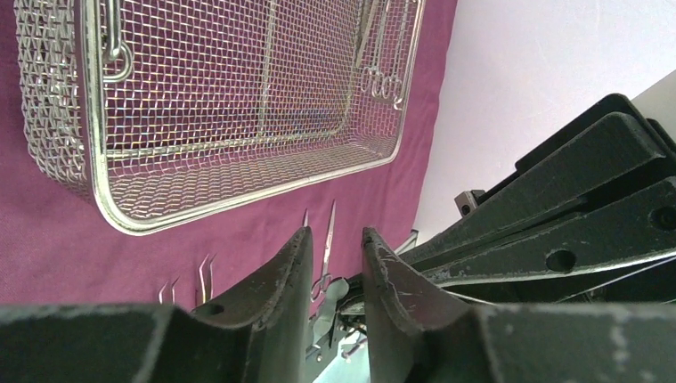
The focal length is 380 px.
Operator: Is the spot at pixel (615, 137) farther from the camera than the spot at pixel (69, 167), or is it the other way around?
[1] the spot at pixel (69, 167)
[2] the spot at pixel (615, 137)
Robot: [1] the spot at pixel (69, 167)
Operator: How far away does the spot at pixel (572, 84) sit from the point where this was shot?
[1] 269.0 inches
[2] 28.4 inches
[3] 127.1 inches
[4] 60.0 inches
Robot: [2] 28.4 inches
Operator: i need the depth for the spot at pixel (259, 138)
[1] 12.7 inches
[2] 19.5 inches
Robot: [1] 12.7 inches
Operator: I'd like the distance from the camera to the spot at pixel (665, 252).
[1] 2.1 inches
[2] 4.6 inches
[3] 1.0 inches
[4] 0.4 inches
Robot: [2] 4.6 inches
